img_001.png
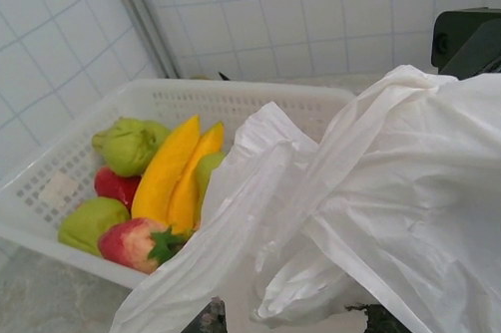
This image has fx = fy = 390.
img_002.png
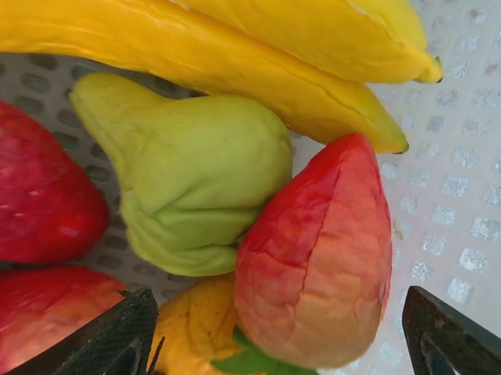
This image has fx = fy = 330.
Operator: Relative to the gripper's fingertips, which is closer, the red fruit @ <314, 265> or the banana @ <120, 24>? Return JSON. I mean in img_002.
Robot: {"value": "red fruit"}
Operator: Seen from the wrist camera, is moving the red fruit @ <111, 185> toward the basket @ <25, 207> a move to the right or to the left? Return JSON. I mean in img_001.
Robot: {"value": "left"}
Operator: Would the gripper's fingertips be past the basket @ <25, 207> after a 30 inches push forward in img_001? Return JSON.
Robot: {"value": true}
